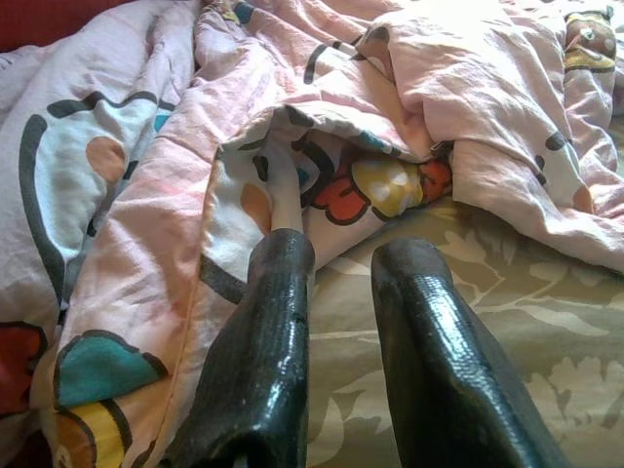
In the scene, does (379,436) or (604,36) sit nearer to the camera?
(379,436)

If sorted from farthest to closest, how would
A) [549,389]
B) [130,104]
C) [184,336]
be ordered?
1. [130,104]
2. [549,389]
3. [184,336]

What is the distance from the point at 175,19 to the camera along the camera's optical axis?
17.40 inches

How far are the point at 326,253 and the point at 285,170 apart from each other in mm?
57

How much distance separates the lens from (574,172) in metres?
0.267

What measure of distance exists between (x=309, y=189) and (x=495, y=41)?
0.645ft

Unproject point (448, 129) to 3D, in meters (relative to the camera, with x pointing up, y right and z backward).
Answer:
(0.071, 0.093, -0.263)

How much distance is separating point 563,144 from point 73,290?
323mm

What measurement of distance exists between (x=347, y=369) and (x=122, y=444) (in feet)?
0.389

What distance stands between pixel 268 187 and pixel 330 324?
0.290 ft

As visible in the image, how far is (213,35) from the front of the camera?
0.423 metres

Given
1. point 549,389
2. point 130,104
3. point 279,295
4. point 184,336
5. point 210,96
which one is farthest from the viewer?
point 210,96

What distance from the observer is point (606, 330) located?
0.751 feet

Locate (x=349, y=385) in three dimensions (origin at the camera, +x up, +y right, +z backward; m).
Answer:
(-0.087, 0.022, -0.225)

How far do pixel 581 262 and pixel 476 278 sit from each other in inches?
2.79

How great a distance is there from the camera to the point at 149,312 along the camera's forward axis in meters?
0.195

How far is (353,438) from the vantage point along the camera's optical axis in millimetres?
225

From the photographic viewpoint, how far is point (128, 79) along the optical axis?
0.311 metres

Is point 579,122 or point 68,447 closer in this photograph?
point 68,447

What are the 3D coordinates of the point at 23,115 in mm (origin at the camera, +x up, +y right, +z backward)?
(75, -181, -247)

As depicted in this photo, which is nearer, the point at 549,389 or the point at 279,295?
the point at 279,295

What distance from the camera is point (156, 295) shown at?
0.201 meters

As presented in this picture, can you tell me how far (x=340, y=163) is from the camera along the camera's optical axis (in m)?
0.270
